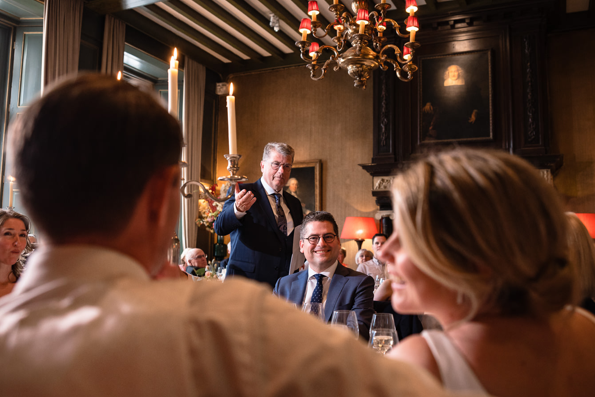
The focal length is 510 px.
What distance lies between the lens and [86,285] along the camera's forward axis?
21.4 inches

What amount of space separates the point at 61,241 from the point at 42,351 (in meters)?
0.17

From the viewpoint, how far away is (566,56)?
681 centimetres

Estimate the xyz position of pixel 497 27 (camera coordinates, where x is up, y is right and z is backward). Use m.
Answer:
(2.21, 2.59, -6.53)

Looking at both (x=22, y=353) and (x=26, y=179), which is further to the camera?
(x=26, y=179)

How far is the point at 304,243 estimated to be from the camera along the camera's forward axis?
3.10 meters

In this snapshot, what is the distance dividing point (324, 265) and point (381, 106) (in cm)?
452

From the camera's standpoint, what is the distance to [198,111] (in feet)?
26.1

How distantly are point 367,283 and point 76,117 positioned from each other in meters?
2.32

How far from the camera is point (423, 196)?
2.62 ft

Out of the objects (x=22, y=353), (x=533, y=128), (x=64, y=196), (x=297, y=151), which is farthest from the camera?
(x=297, y=151)

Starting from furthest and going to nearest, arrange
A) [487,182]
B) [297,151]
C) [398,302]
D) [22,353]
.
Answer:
[297,151] > [398,302] > [487,182] > [22,353]

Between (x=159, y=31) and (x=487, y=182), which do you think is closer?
(x=487, y=182)

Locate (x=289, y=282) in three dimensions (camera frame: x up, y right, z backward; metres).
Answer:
(-0.50, -0.04, -3.02)

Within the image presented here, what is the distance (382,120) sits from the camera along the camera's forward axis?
7013mm

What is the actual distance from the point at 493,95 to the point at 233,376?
673 cm

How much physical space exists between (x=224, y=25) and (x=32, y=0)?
8.53ft

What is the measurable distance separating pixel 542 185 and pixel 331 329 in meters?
0.48

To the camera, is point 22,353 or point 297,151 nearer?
point 22,353

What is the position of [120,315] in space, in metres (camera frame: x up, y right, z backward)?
(-0.11, -0.17, -0.49)

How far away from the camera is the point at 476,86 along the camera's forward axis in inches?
261

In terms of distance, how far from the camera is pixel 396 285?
97cm

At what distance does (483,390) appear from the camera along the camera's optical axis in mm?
747
